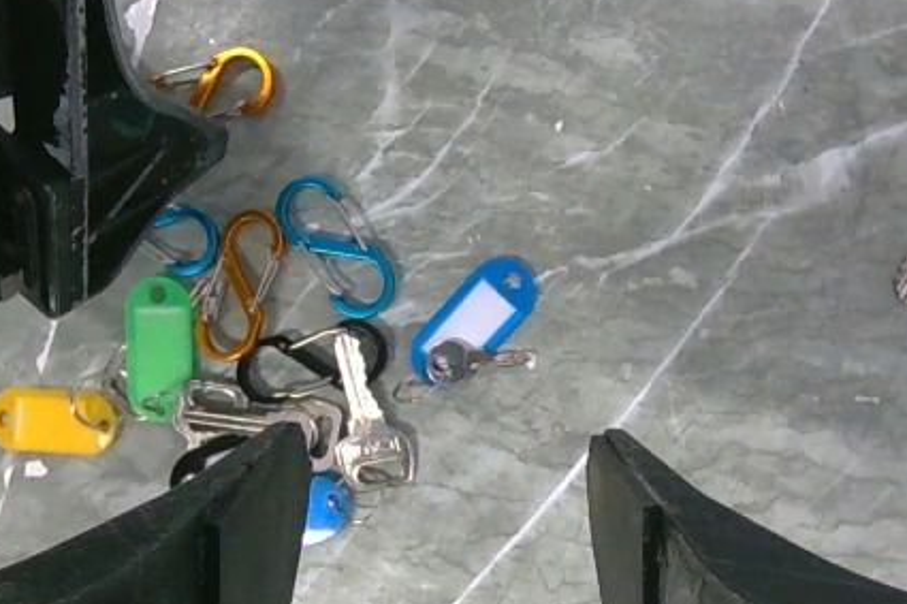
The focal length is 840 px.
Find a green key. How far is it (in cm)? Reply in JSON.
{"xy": [161, 361], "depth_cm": 28.1}
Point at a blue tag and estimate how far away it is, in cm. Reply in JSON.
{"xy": [498, 293], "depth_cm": 26.9}
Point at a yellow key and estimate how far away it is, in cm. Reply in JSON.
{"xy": [58, 421], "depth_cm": 28.8}
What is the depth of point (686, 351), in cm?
26.4
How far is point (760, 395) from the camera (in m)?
0.261
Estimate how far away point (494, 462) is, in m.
0.272
